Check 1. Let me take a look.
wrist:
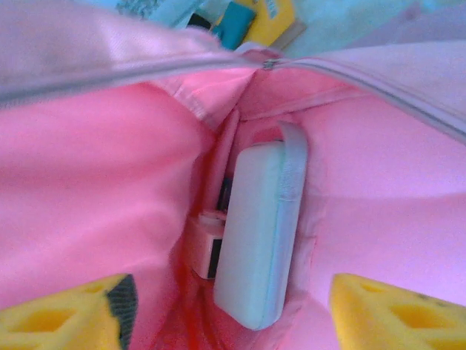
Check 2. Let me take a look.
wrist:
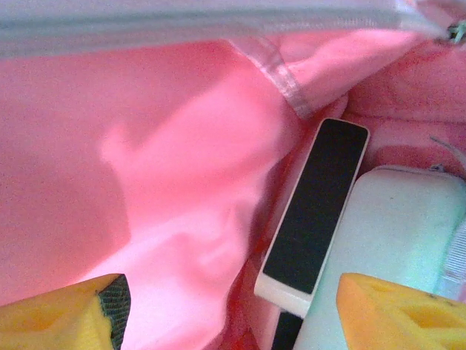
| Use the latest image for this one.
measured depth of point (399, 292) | 0.07 metres |
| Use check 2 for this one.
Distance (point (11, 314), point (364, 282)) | 0.09 metres |
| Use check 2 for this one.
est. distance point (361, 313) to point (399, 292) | 0.01 metres |
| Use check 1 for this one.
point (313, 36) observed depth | 0.35 metres |
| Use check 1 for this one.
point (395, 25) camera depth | 0.28 metres |
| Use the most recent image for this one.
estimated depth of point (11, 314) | 0.07 metres |
